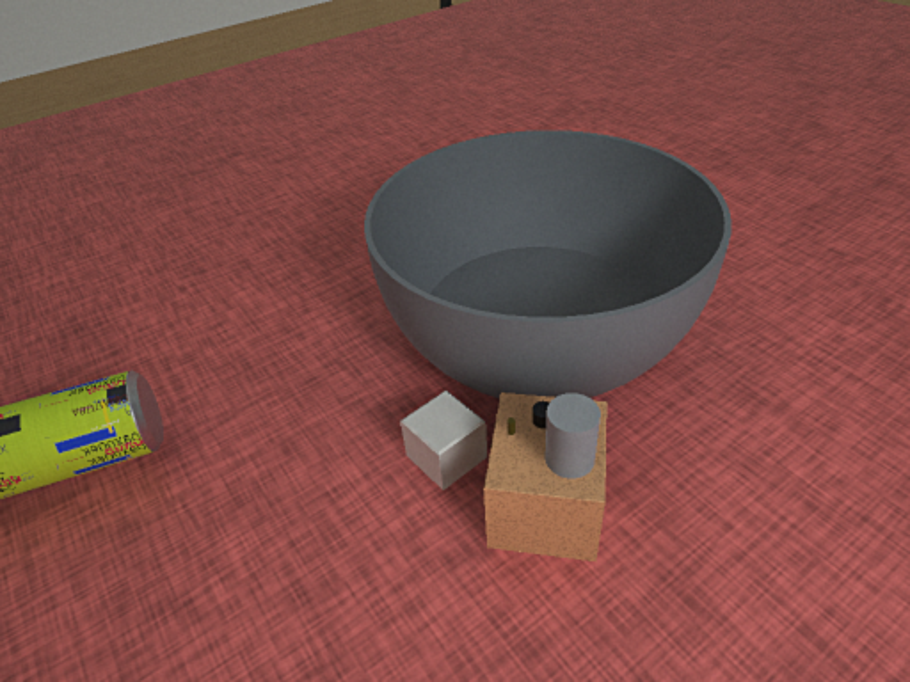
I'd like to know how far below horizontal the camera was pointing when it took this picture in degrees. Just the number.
42
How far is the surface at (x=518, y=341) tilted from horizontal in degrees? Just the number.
87
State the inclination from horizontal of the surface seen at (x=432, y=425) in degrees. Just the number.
0
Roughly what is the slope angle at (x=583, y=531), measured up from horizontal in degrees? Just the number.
90
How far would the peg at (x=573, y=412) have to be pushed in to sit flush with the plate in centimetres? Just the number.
3
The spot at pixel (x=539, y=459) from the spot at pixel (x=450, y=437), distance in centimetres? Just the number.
6
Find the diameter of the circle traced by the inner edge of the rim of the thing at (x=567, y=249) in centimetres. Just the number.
23
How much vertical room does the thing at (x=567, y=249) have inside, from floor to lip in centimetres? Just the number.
9
